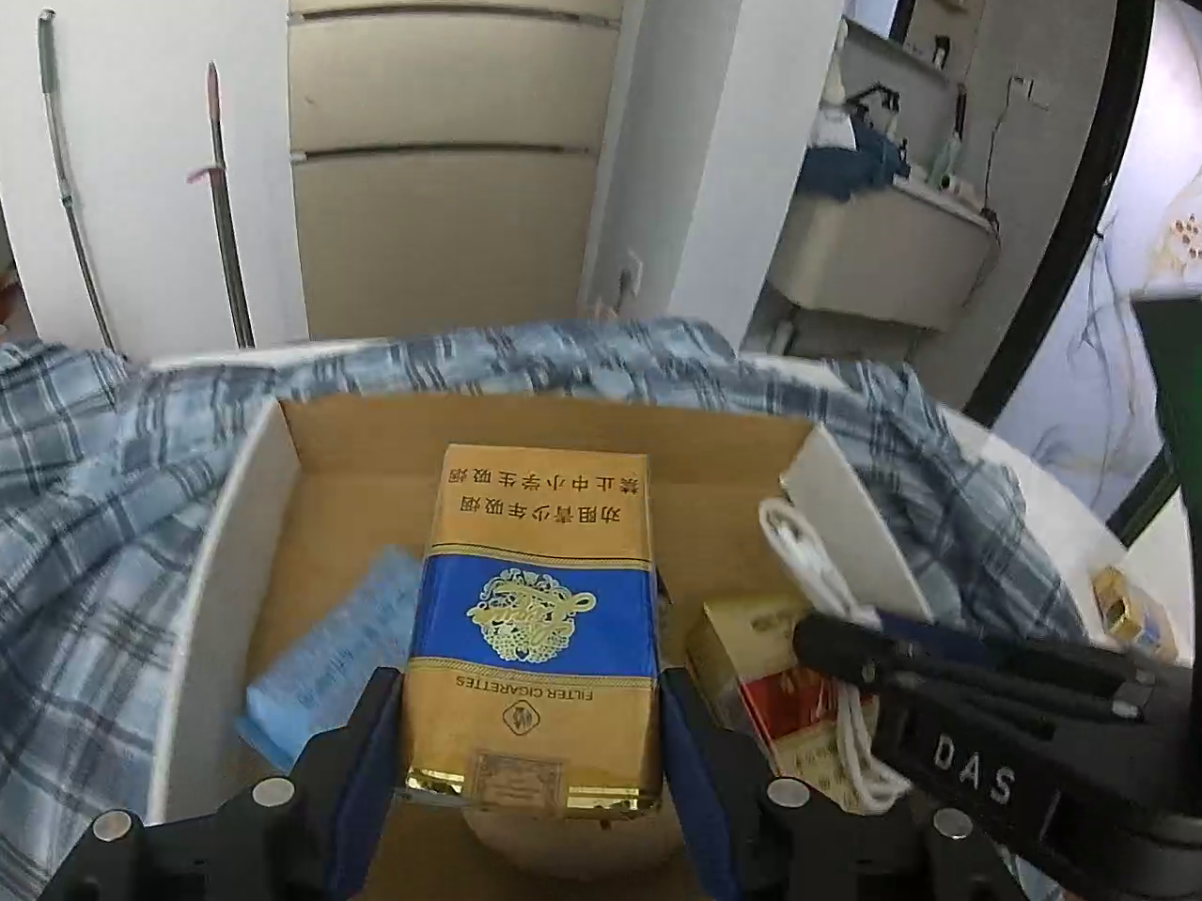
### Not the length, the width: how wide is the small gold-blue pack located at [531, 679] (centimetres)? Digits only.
4.9

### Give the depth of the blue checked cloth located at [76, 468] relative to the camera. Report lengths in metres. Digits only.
0.219

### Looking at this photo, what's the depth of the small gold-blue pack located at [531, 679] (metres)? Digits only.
0.110

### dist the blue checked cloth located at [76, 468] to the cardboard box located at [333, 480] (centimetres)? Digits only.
14.3

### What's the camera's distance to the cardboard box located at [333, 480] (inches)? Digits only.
9.2

